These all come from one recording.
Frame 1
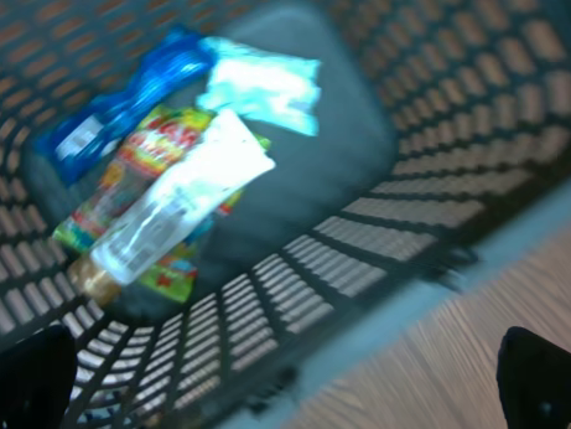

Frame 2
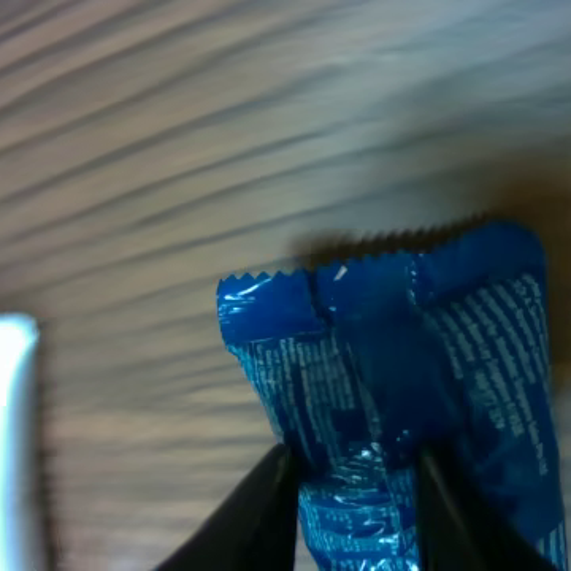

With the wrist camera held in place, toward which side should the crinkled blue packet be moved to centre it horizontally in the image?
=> left
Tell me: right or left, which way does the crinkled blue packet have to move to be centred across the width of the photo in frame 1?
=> right
